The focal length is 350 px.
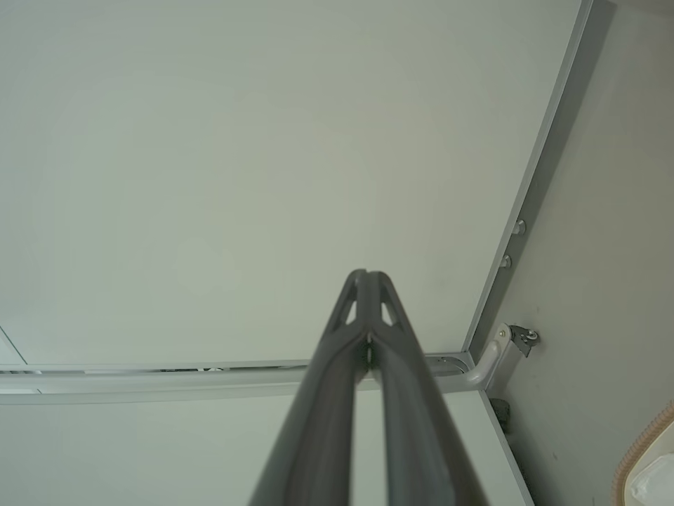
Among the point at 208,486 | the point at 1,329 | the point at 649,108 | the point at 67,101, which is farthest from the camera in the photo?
the point at 1,329

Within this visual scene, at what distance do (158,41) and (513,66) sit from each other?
555 mm

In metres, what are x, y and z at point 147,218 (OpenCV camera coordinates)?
(-0.357, -0.064, 0.666)

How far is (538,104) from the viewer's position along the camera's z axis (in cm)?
57.9

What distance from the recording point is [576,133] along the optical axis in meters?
0.613

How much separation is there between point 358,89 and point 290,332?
1.879 feet

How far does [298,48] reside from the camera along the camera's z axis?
1.736 feet

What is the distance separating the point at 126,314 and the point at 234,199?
39.2 centimetres

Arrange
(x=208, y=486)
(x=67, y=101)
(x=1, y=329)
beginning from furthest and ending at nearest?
(x=1, y=329) > (x=208, y=486) > (x=67, y=101)

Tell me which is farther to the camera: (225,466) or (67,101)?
(225,466)

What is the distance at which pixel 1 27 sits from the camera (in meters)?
0.483

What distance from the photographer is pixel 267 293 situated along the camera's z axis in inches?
31.09

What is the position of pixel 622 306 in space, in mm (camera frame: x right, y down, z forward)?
(455, 85, 516)

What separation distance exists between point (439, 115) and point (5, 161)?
0.741 meters

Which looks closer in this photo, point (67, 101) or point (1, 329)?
point (67, 101)

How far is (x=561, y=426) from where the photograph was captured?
0.651 metres

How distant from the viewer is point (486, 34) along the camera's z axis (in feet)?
1.702

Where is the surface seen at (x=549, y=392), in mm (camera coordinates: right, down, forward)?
(442, 291, 688)

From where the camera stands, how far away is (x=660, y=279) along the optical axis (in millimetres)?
452

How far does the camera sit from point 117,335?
32.70 inches

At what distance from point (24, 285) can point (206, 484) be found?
0.548m

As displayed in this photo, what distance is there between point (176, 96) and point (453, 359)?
2.886ft
